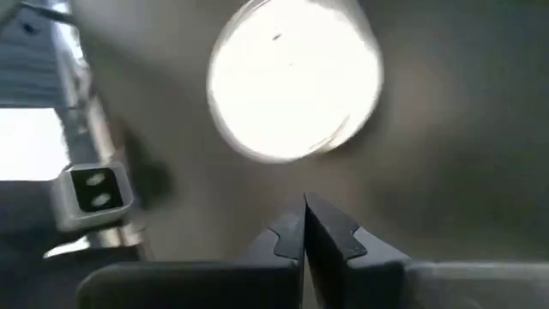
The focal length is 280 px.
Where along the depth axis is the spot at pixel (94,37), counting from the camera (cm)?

around 27.6 centimeters

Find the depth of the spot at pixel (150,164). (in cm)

around 23.7 centimeters

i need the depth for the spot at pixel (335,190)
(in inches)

around 6.2 inches

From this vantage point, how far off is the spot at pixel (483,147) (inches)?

around 4.8 inches

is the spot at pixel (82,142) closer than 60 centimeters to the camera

yep

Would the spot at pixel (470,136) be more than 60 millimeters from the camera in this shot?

yep

